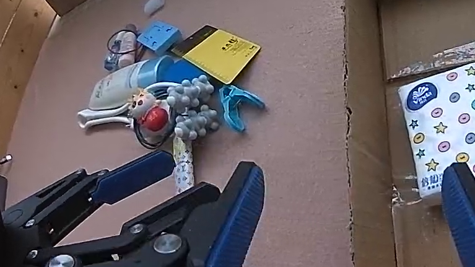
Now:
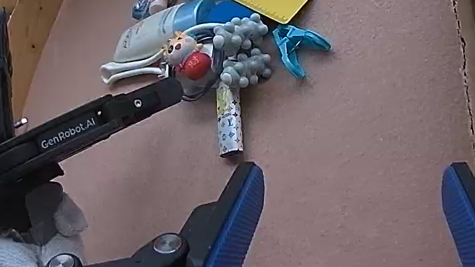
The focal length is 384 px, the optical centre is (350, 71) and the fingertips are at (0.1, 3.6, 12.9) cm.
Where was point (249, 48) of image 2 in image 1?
[198, 105]
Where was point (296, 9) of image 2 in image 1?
[237, 71]
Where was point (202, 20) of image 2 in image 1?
[161, 77]
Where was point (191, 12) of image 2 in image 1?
[152, 68]
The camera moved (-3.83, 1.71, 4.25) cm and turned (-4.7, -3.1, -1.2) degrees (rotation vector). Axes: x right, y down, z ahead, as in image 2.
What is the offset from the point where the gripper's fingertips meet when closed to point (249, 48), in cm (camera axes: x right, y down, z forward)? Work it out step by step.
In image 1: (198, 105)
Lens distortion: too large to triangulate
Depth ≈ 27.0 cm
Right of the camera ≈ -7.3 cm
Down from the camera ≈ -1.7 cm
From the fingertips = (right, down, depth) − fingertips = (-7.3, -1.7, 27.0) − (0.1, 3.6, 12.9) = (-7.4, -5.3, 14.1) cm
Between the fingers? no
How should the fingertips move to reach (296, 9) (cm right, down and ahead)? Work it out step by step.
In image 1: (237, 71)
Lens distortion: too large to triangulate
Depth ≈ 27.8 cm
Right of the camera = (x − centre x) × depth ÷ focal length = (296 − 350) × 27.8 ÷ 384 = -3.9 cm
Down from the camera = (y − centre y) × depth ÷ focal length = (9 − 71) × 27.8 ÷ 384 = -4.5 cm
From the fingertips = (right, down, depth) − fingertips = (-3.9, -4.5, 27.8) − (0.1, 3.6, 12.9) = (-4.0, -8.1, 14.9) cm
Between the fingers? no
